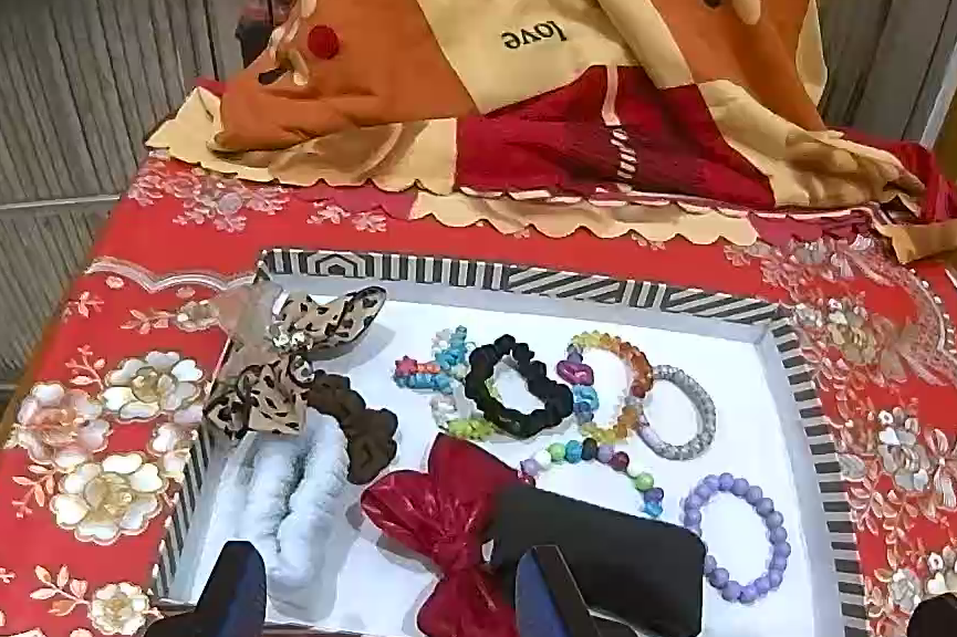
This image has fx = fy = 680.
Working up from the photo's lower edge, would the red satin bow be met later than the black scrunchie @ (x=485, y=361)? no
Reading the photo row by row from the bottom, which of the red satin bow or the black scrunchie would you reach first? the red satin bow
